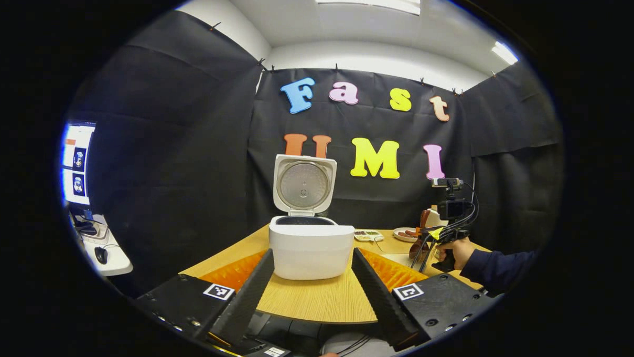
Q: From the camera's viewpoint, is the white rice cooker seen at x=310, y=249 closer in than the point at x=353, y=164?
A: yes
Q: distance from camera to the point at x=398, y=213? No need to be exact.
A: Somewhere near 103 cm.
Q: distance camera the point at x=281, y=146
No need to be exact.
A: About 110 cm from the camera.
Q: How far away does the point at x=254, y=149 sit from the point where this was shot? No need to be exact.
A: It's roughly 110 cm from the lens.
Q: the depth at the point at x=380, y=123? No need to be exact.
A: 106 cm from the camera.
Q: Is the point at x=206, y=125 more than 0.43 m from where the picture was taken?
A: yes
